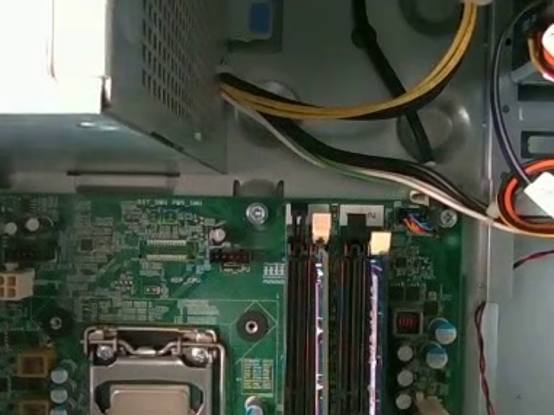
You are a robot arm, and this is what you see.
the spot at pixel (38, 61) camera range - 7.9 cm
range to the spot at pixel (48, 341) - 22.1 cm
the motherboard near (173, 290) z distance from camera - 22.0 cm
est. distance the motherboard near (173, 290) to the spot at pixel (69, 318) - 4.2 cm
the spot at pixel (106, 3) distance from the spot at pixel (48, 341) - 17.5 cm
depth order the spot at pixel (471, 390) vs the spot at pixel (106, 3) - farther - the spot at pixel (471, 390)
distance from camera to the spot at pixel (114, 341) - 21.6 cm
